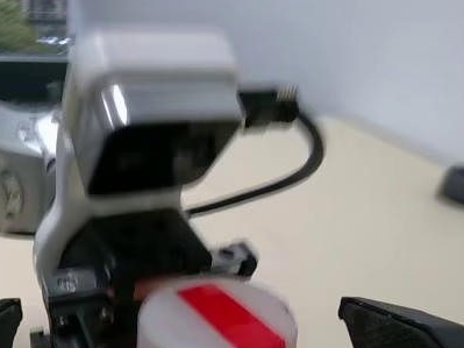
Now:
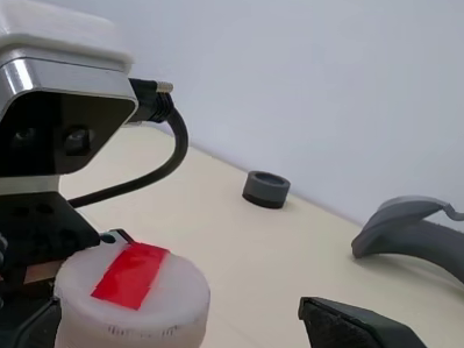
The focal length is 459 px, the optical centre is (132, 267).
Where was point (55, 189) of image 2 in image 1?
[173, 203]
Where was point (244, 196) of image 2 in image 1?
[440, 195]
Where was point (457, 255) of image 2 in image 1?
out of view
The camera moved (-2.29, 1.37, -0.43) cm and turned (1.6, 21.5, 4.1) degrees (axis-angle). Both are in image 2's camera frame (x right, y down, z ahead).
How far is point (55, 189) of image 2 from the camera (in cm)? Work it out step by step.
Match in image 1: (173, 203)
Lens distortion: small
With the camera's turn undone = (173, 203) rotated by (-1.6, -21.5, -4.1) degrees = (-7, 217)
Shift in x = -7 - 55 = -62 px
Pixels from centre = -7 - 132 = -139 px
Depth = (focal length · move right - pixels from centre · move ahead) / shift = (459 · (-2.29) - (-139) · (-0.43)) / (-62) = (-1051.11 - 59.77) / (-62) = -1110.88 / (-62) = 17.9 cm
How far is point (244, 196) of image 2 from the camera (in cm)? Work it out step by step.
Match in image 1: (440, 195)
Lens distortion: too large to triangulate
Estimated depth ≈ 69.0 cm
